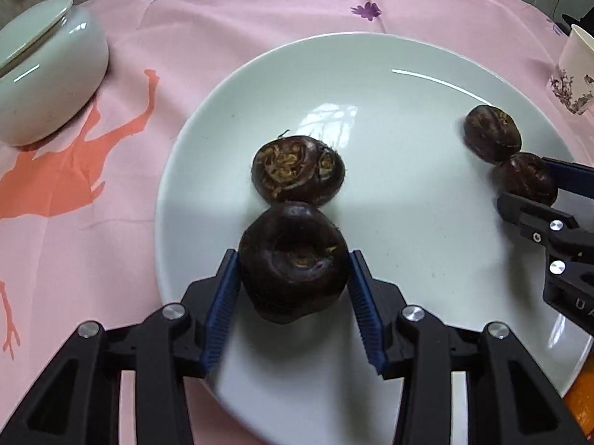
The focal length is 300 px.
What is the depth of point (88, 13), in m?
0.177
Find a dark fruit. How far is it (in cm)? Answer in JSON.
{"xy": [491, 135], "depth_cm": 15.3}
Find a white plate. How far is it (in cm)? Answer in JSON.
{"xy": [387, 100], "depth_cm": 18.4}
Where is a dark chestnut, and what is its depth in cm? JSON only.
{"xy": [293, 252], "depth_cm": 10.9}
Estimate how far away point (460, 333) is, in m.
0.069
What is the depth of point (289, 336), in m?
0.112
